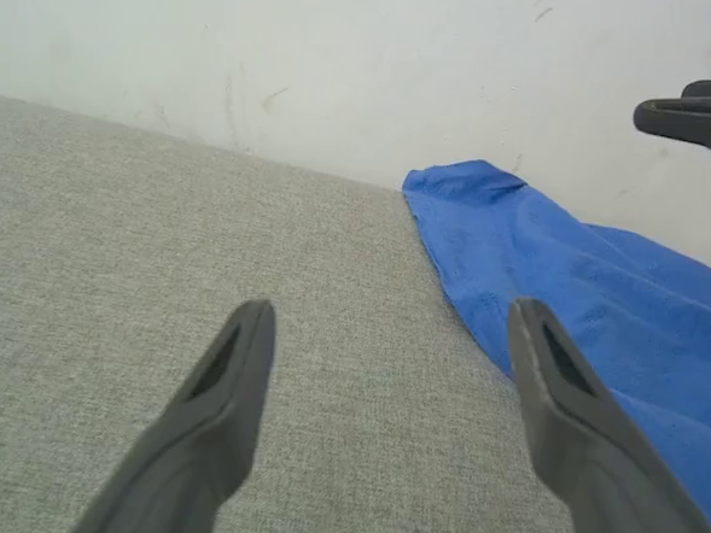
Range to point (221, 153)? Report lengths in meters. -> 0.414 m.
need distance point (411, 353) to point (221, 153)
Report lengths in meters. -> Estimated: 0.225 m.
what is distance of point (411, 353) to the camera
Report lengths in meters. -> 0.257 m, roughly.
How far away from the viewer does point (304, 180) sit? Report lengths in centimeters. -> Point (304, 180) sits about 40.2 cm away.
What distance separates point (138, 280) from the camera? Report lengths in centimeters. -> Estimated at 26.3 cm.
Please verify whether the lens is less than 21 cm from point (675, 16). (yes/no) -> No.
